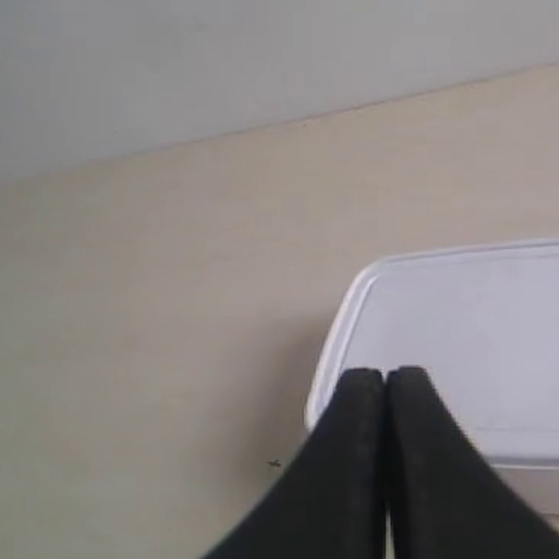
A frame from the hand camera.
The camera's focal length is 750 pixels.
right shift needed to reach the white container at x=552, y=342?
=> Yes
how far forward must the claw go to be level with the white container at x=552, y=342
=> Estimated 22.1 centimeters.
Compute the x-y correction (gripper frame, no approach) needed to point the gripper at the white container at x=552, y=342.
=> It's 8.7 centimeters right and 11.5 centimeters down.
